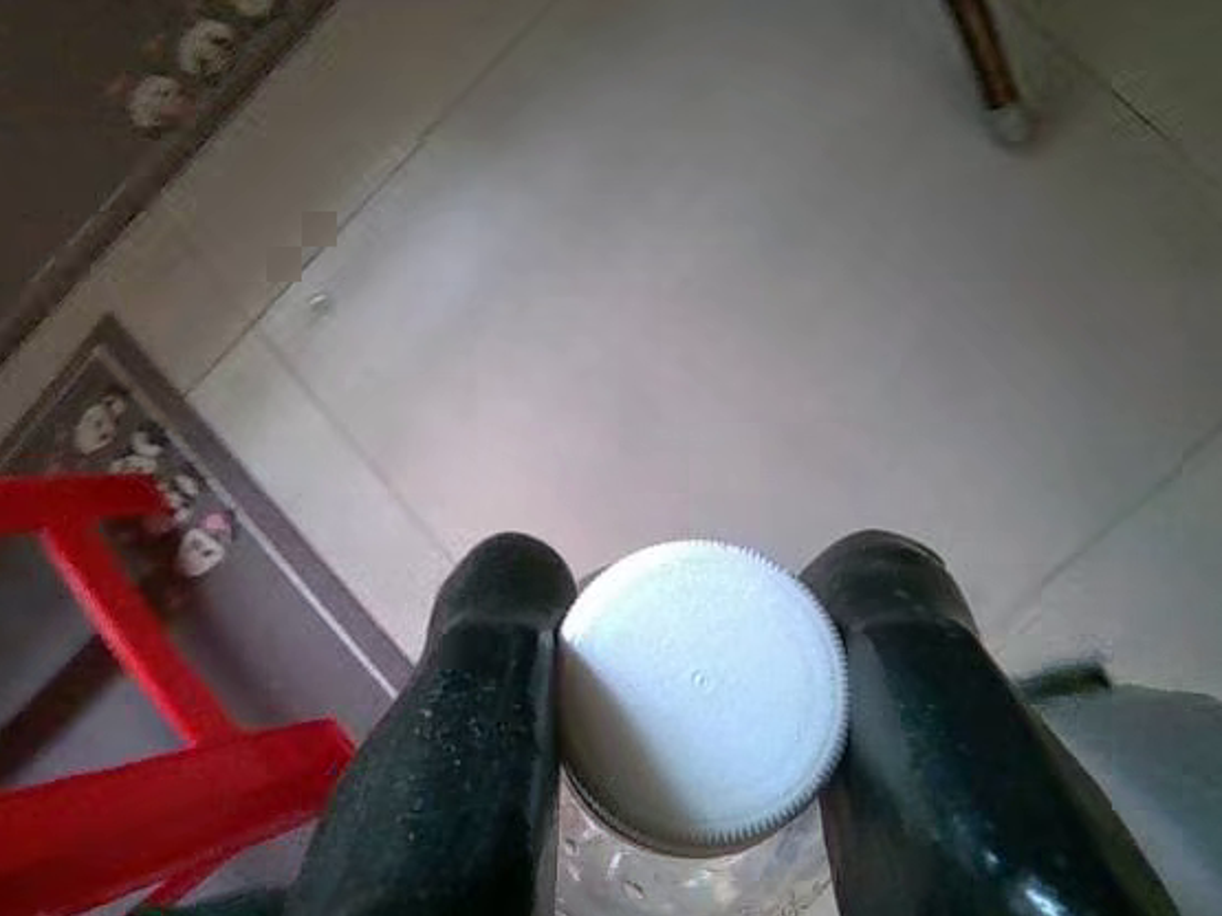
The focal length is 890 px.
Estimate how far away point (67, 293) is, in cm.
82.8
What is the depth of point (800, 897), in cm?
10.4
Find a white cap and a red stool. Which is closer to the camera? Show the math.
White cap: pixel (703, 683), depth ~ 7.7 cm
Red stool: pixel (9, 864), depth ~ 46.3 cm
Compare the depths: 7.7 < 46.3
Closer to the camera: white cap
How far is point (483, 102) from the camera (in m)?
0.764
